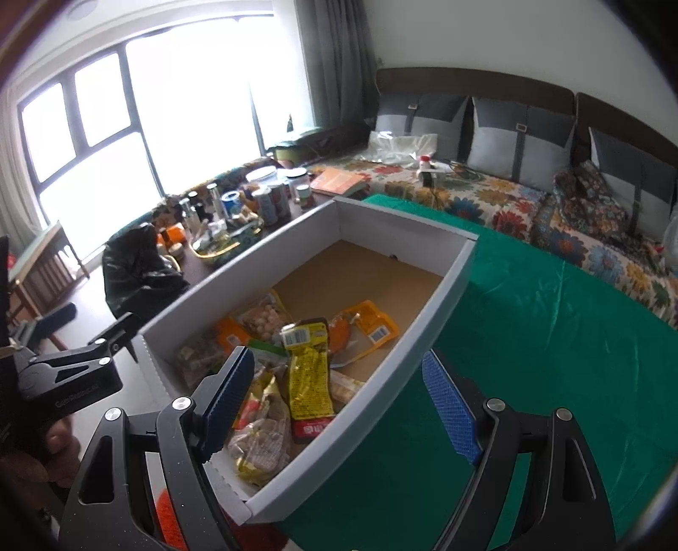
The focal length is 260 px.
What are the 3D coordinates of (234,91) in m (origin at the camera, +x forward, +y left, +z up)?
(2.251, 1.167, 2.190)

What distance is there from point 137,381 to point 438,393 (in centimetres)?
56.1

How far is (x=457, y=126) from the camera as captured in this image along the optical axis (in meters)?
1.12

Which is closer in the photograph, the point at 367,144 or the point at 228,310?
the point at 228,310

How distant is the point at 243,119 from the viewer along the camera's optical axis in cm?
252.7

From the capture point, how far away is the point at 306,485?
8.34 inches

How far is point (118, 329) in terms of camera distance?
14.9 centimetres

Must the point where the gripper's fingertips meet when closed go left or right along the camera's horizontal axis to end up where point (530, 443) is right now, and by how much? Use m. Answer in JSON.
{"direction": "right", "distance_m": 0.059}

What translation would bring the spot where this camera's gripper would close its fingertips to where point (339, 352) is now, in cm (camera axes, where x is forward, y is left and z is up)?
(25.5, -0.5, -6.8)

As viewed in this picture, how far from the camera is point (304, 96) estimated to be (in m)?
1.49

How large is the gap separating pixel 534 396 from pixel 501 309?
171 millimetres

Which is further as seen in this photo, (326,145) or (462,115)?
(326,145)

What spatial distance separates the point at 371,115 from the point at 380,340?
1719 mm

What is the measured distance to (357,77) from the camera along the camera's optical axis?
139.4 cm

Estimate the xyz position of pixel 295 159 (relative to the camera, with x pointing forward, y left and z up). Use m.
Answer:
(1.452, 0.241, 0.745)

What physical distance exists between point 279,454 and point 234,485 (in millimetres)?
65

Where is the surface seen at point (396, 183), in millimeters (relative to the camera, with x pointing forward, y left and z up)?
(1055, -261, 427)

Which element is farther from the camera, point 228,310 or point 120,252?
point 120,252

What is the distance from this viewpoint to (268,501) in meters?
0.16

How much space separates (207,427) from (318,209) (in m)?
0.52

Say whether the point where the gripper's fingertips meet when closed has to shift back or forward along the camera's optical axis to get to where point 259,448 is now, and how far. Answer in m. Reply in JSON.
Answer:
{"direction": "forward", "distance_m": 0.099}

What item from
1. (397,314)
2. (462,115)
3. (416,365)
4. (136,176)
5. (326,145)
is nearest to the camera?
(416,365)

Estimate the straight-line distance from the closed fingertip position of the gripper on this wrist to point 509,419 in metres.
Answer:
0.09

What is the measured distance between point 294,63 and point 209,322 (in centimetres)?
187.9

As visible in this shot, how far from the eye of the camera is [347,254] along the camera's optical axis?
1.868 feet

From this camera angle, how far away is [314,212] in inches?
20.98

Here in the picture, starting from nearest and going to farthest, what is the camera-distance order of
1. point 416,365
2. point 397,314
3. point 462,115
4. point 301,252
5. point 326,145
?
point 416,365 < point 397,314 < point 301,252 < point 462,115 < point 326,145
